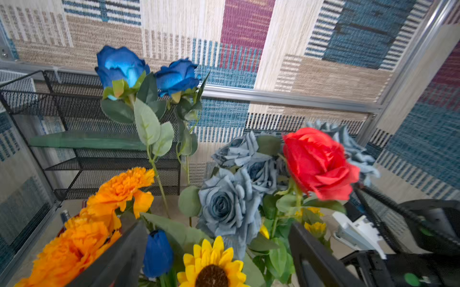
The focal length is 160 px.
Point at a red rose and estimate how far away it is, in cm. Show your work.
Location: (318, 163)
Opposite edges: (296, 182), (343, 146)
Size in pixels = √((343 - 296)² + (182 - 146)²) = 59 px
Actual size ≈ 6.2 cm
Depth = focal length · actual size / size in pixels = 160 · 6.2 / 59 = 16.8 cm
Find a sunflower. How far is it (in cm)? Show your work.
Location: (211, 267)
Opposite edges: (183, 261), (242, 261)
Size in pixels = 242 - 183 = 59 px
Actual size ≈ 6.1 cm
Depth = focal length · actual size / size in pixels = 160 · 6.1 / 59 = 16.5 cm
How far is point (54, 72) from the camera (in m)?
0.378
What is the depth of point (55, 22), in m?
0.359
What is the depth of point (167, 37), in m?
0.417
